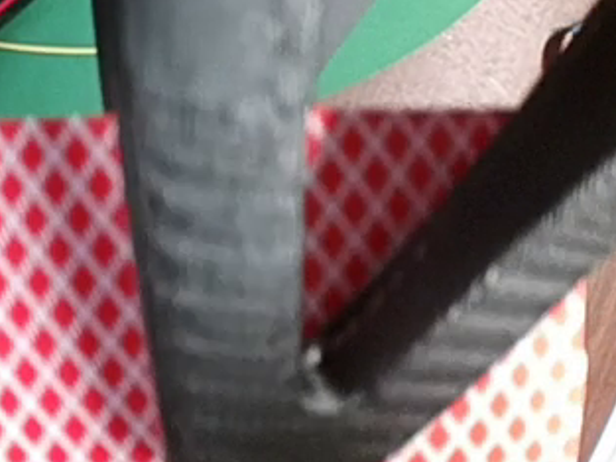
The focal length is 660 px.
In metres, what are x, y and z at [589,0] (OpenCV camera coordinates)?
(0.135, -0.105, 0.281)

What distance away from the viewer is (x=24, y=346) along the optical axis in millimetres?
52

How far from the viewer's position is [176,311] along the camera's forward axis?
43mm

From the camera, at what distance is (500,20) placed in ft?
0.891

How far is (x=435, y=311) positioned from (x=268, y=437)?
16mm

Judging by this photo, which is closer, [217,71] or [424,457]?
[217,71]

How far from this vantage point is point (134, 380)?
0.054 metres

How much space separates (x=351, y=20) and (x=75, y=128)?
0.067 meters

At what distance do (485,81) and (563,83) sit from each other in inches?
9.31

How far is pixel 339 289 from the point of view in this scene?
0.182ft

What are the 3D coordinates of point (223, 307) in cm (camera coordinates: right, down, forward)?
(-0.6, 0.5, 4.3)

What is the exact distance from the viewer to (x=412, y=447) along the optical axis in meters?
0.058

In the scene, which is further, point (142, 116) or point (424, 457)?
point (424, 457)

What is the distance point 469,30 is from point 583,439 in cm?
21.2

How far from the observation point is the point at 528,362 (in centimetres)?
5.9

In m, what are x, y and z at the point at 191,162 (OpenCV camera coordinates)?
(-0.007, -0.004, 0.037)

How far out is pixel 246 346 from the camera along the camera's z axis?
45mm

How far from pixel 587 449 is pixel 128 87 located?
34.5 centimetres

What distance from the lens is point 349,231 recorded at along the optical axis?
0.055 m

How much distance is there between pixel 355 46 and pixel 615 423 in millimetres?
235
